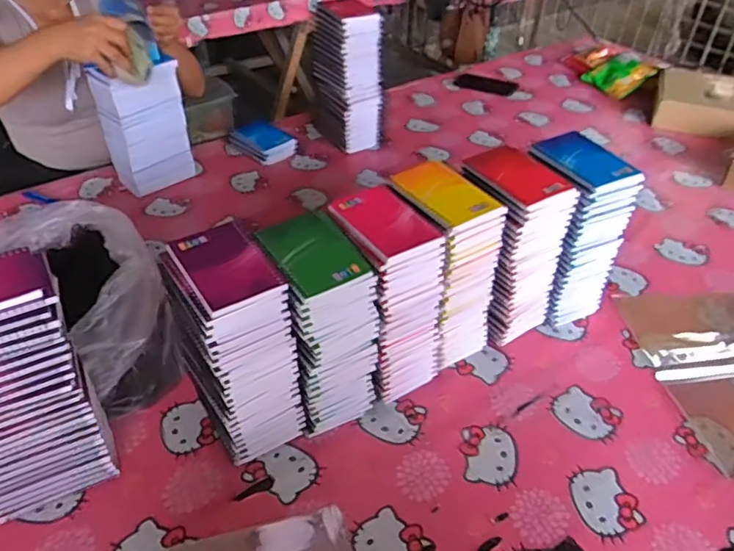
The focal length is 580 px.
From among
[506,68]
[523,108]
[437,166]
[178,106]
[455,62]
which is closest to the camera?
[437,166]

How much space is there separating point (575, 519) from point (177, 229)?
2.729 feet

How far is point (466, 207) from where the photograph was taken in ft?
2.293

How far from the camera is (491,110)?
4.987ft

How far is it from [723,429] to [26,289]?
848mm

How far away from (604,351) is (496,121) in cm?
76.9

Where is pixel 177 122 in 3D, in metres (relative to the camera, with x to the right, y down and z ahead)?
(-0.379, -0.307, 1.169)

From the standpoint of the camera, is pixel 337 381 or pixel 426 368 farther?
pixel 426 368

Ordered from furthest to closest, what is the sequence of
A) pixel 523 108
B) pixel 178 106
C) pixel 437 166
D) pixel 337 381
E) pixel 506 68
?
pixel 506 68 > pixel 523 108 > pixel 178 106 > pixel 437 166 > pixel 337 381

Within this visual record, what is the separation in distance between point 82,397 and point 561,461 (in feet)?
1.866

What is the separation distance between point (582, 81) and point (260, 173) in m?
0.960

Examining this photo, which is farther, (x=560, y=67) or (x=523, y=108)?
(x=560, y=67)

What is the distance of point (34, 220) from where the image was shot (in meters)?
0.917

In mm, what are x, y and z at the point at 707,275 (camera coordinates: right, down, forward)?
(613, 1, 1052)

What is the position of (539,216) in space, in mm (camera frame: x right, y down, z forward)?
(215, -74, 730)

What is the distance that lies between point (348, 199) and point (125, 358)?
0.356 meters

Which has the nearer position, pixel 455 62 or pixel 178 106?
pixel 178 106

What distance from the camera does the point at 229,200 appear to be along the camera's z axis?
1180 mm

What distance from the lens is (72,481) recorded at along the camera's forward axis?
0.679m

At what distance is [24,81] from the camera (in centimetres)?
97.4

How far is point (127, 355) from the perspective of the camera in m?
0.759

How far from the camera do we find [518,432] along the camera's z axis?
0.762m

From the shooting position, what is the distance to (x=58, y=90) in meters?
1.229
